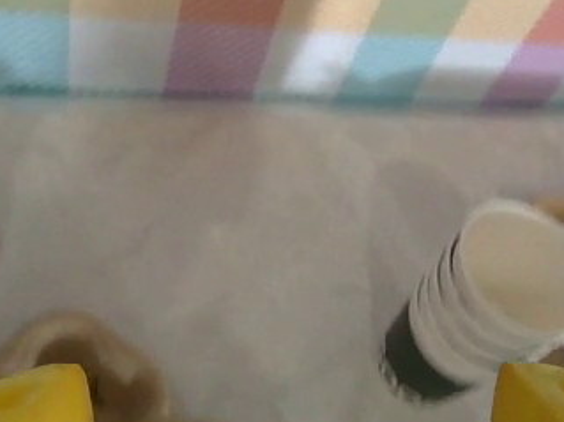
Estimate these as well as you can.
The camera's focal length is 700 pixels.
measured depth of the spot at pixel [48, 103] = 23.8 inches
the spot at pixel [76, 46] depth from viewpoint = 22.8 inches
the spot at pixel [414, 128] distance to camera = 27.4 inches
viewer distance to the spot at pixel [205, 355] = 20.5 inches
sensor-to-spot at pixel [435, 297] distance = 17.2 inches
